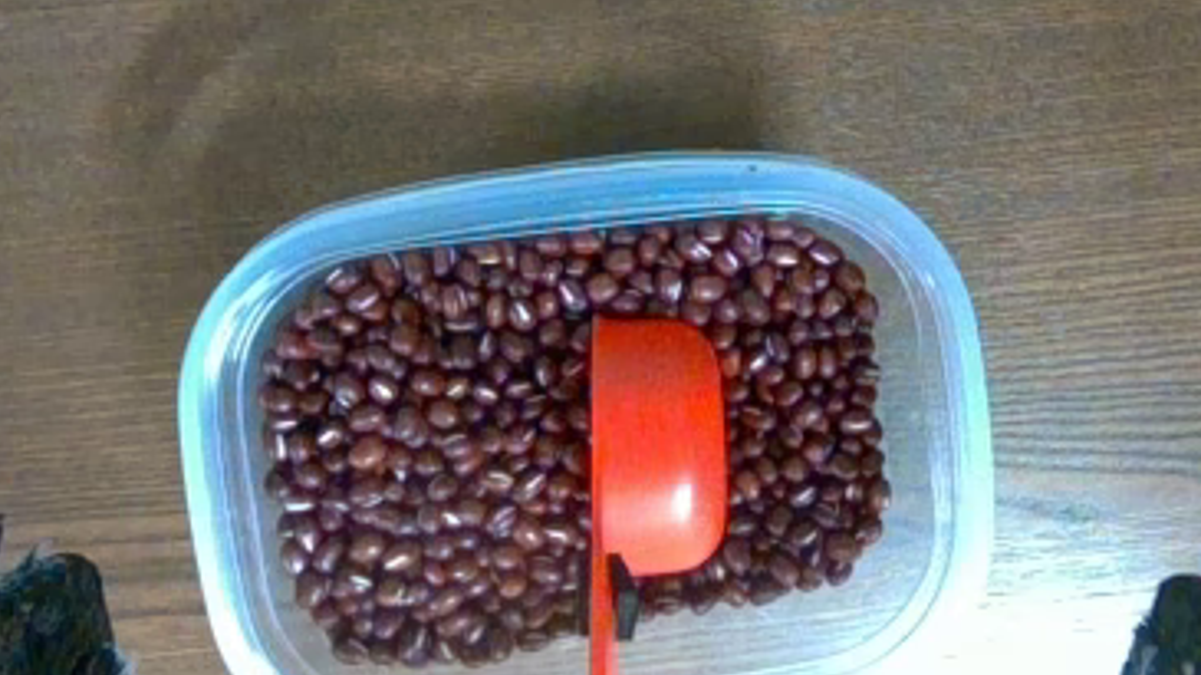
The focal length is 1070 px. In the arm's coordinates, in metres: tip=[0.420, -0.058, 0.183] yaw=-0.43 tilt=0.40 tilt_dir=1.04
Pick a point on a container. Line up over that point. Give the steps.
Container: pixel (735, 673)
Where the gripper would land: (614, 384)
Offset right in the picture ≈ 0.026 m
Offset up in the picture ≈ -0.063 m
Picture right, in the arm's axes = (cos(yaw), sin(yaw)) = (cos(-0.43), sin(-0.43)) = (0.909, -0.417)
Picture up, in the arm's axes = (-sin(yaw), cos(yaw)) = (0.417, 0.909)
Move = offset right × picture right + offset up × picture up = 0.026 × (0.909, -0.417) + (-0.063) × (0.417, 0.909) = (-0.003, -0.068) m
Goal = tip + move = (0.420, -0.058) + (-0.003, -0.068) = (0.417, -0.126) m
Distance to move = √((-0.003)² + (-0.068)²) = 0.068 m
Lined up to begin with (within 0.02 m)? 0.068 ≥ 0.02, so no
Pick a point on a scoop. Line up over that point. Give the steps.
Scoop: pixel (656, 363)
Where the gripper would land: (614, 384)
Offset right in the picture ≈ 0.009 m
Offset up in the picture ≈ 0.003 m
Picture right, in the arm's axes = (cos(yaw), sin(yaw)) = (cos(-0.43), sin(-0.43)) = (0.909, -0.417)
Picture up, in the arm's axes = (-sin(yaw), cos(yaw)) = (0.417, 0.909)
Move = offset right × picture right + offset up × picture up = 0.009 × (0.909, -0.417) + 0.003 × (0.417, 0.909) = (0.009, -0.001) m
Goal = tip + move = (0.420, -0.058) + (0.009, -0.001) = (0.429, -0.059) m
Distance to move = √(0.009² + (-0.001)²) = 0.009 m
Lined up to begin with (within 0.02 m)? 0.009 < 0.02, so yes
